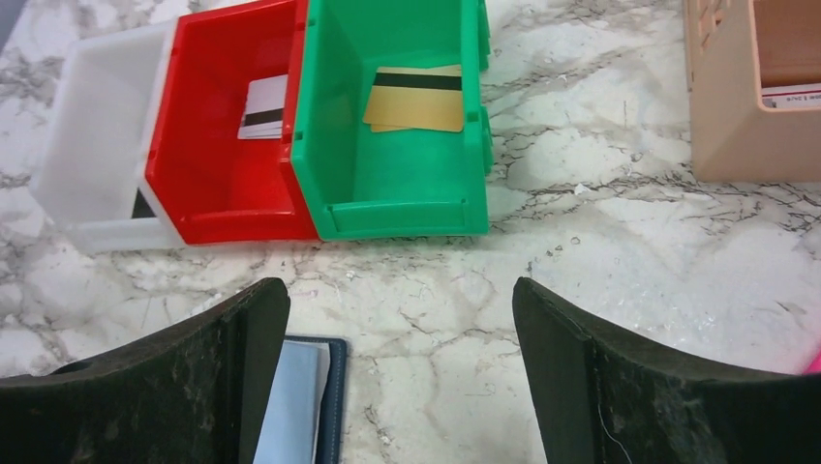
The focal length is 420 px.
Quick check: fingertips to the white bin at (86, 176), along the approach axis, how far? Along where the gripper points, the separation between its tips and the white bin at (86, 176) is 19.6 cm.
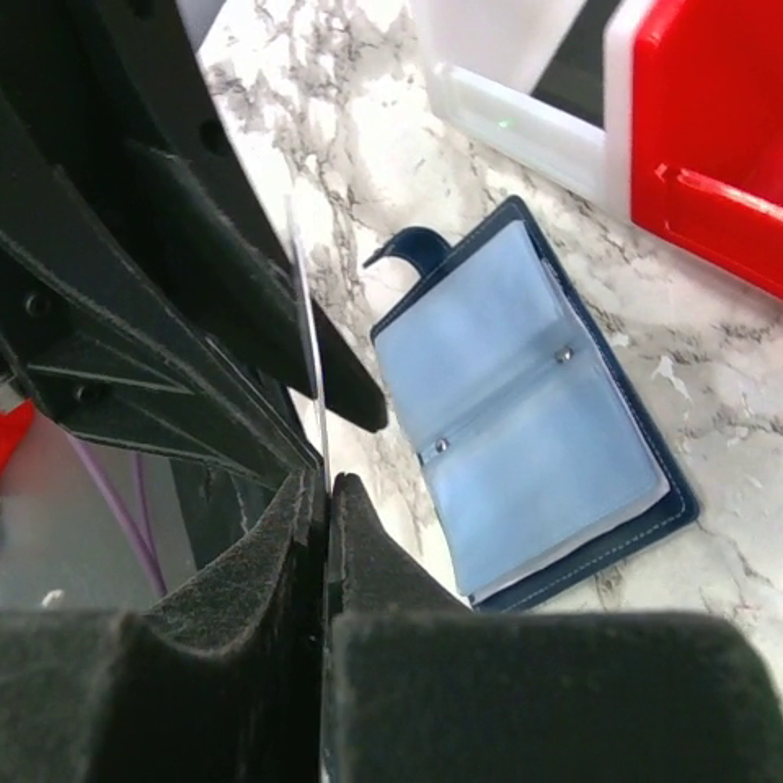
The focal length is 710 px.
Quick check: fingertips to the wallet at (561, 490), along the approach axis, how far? Along where the gripper points, the separation between its tips and the wallet at (561, 490) is 6.2 cm.
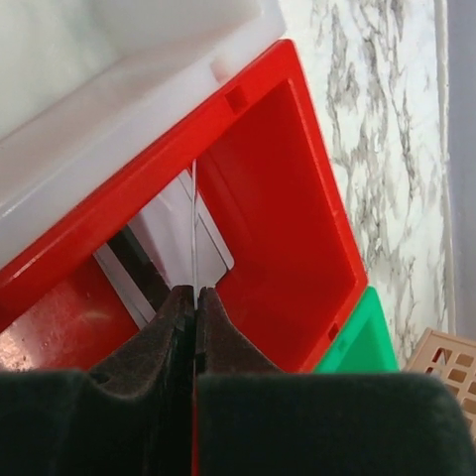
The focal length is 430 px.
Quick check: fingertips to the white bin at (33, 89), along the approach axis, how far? Along where the gripper points, the separation between its tips and the white bin at (33, 89) is 6.7 cm.
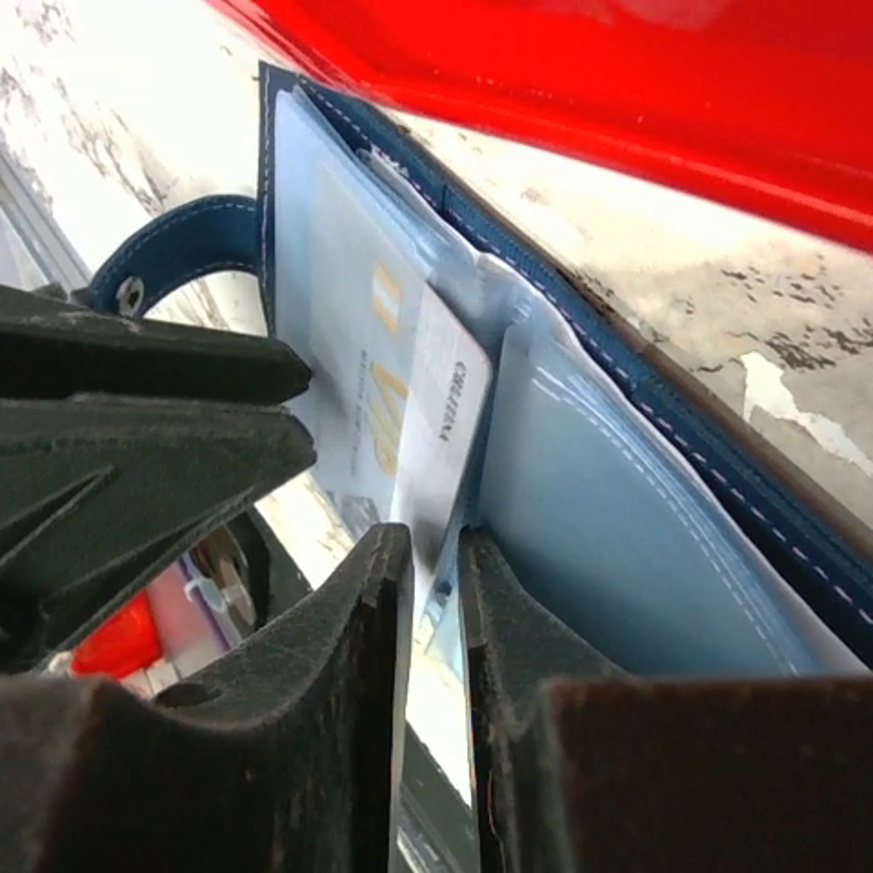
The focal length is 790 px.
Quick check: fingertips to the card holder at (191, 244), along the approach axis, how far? Along where the gripper points, the separation between its tips and the card holder at (191, 244) is 6.2 cm.
